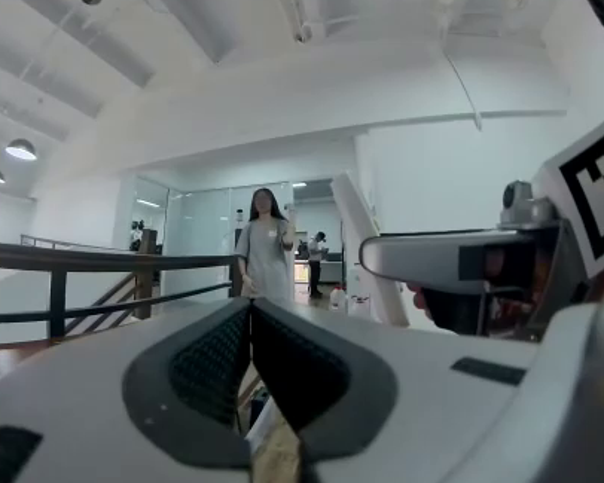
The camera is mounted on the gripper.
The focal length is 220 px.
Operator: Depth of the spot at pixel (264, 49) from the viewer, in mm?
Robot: 2209
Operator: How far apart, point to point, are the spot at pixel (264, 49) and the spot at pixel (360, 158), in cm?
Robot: 226.9
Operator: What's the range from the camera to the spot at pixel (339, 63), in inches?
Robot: 79.7
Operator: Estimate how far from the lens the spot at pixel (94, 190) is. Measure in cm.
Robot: 293.0
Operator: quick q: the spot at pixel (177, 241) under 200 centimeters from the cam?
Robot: Nope.
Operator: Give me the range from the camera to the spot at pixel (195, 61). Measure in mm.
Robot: 2360
